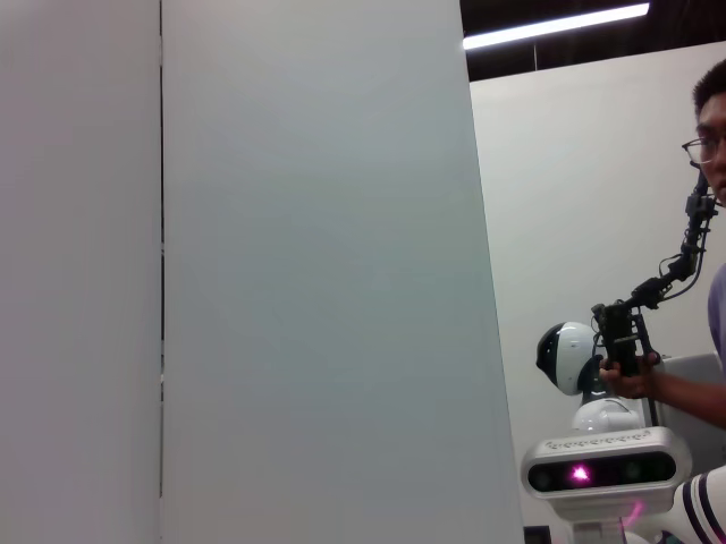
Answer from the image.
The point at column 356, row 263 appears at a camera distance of 79.3 centimeters.
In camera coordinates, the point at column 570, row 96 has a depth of 304.8 centimeters.
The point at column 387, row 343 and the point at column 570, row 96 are 260.2 centimeters apart.
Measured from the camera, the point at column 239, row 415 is 77.2 centimeters away.
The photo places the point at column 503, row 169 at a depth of 301.0 centimeters.
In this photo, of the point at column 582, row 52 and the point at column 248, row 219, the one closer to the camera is the point at column 248, row 219.
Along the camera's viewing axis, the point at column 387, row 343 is 76.3 centimeters out.
